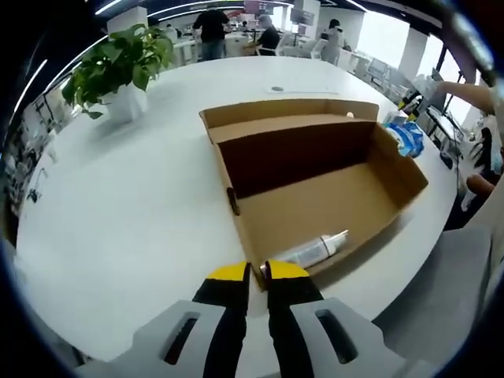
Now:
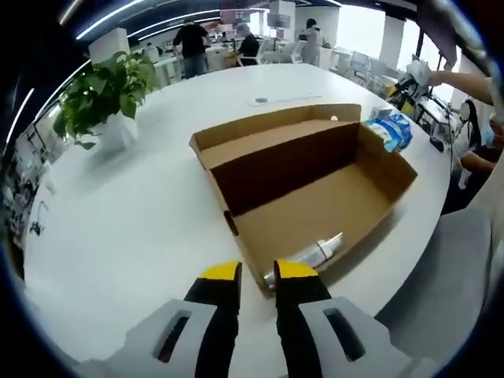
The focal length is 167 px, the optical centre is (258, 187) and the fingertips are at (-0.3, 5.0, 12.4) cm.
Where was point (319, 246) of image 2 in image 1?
[323, 240]
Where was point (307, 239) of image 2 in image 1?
[312, 232]
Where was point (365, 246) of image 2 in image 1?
[370, 247]
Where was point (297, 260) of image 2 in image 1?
[298, 252]
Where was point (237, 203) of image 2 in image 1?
[242, 183]
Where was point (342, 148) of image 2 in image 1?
[355, 145]
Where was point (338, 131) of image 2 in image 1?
[352, 127]
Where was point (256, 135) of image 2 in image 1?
[268, 119]
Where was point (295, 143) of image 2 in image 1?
[308, 132]
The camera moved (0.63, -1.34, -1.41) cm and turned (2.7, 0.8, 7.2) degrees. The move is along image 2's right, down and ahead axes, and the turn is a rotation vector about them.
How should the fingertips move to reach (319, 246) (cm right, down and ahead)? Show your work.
Match in image 1: (323, 240)
Lens distortion: too large to triangulate
Depth ≈ 18.9 cm
Right of the camera ≈ 7.6 cm
Down from the camera ≈ 7.3 cm
Offset = (right, down, depth) - fingertips = (7.6, 7.3, 18.9) - (-0.3, 5.0, 12.4) = (7.9, 2.3, 6.5) cm
Would the fingertips close on that exact spot? no
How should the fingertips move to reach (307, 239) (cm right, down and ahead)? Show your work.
Match in image 1: (312, 232)
Lens distortion: small
Without the rotation = (312, 232) rotated by (-2.7, -0.8, -7.2) degrees = (316, 233)
Disparity in x = 316 - 307 = 9 px, too small to triangulate
Depth ≈ 22.2 cm
Right of the camera ≈ 7.0 cm
Down from the camera ≈ 7.5 cm
Offset = (right, down, depth) - fingertips = (7.0, 7.5, 22.2) - (-0.3, 5.0, 12.4) = (7.3, 2.5, 9.8) cm
Would the fingertips close on that exact spot? no
